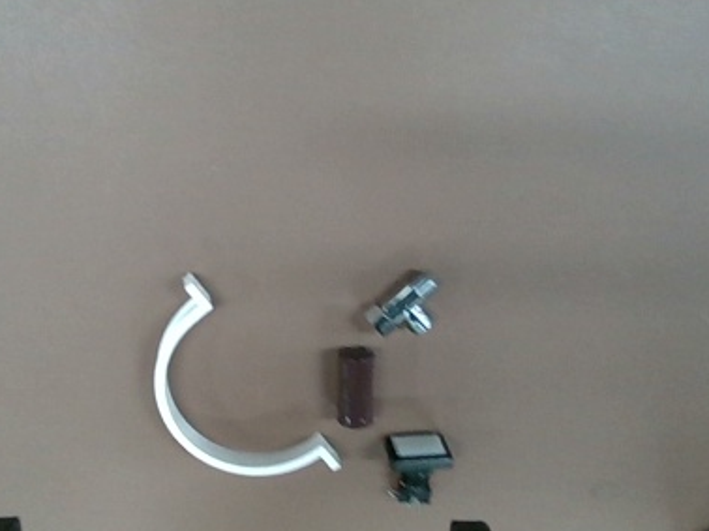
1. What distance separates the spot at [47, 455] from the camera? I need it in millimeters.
569
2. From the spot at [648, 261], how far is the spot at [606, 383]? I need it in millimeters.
109
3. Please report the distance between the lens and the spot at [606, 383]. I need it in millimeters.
641
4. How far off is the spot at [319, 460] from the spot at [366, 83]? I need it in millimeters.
310
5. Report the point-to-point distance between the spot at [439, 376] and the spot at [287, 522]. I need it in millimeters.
184
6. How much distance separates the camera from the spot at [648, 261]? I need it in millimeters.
616
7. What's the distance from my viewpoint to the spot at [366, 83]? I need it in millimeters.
538
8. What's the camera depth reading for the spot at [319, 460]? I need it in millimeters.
613
